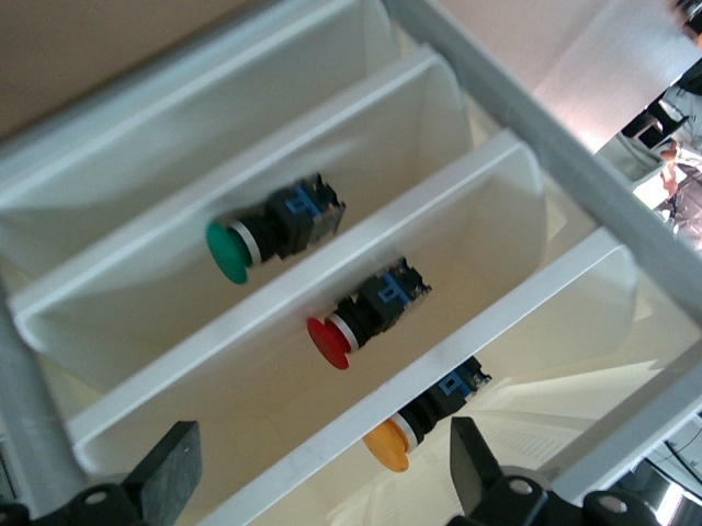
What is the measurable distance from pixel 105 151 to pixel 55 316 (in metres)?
0.094

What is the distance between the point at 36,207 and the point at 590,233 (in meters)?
0.299

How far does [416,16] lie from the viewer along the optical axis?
0.759 ft

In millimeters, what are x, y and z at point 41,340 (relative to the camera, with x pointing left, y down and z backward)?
(154, 36, -207)

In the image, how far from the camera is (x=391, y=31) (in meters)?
0.246

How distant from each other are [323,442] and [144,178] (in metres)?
0.192

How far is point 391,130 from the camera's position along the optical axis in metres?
0.253

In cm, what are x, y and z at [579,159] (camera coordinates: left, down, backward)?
(-10.8, -5.2, -20.3)

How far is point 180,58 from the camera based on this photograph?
0.757ft

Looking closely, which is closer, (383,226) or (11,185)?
(383,226)

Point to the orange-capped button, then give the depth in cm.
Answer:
(386, 447), 23.5 cm

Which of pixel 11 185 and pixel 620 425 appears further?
pixel 11 185

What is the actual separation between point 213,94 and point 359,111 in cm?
8.8

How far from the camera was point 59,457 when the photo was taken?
184 millimetres

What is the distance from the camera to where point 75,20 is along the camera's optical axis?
0.198 meters

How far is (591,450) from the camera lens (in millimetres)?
180

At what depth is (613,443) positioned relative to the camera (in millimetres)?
179

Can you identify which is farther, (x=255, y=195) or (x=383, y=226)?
(x=255, y=195)
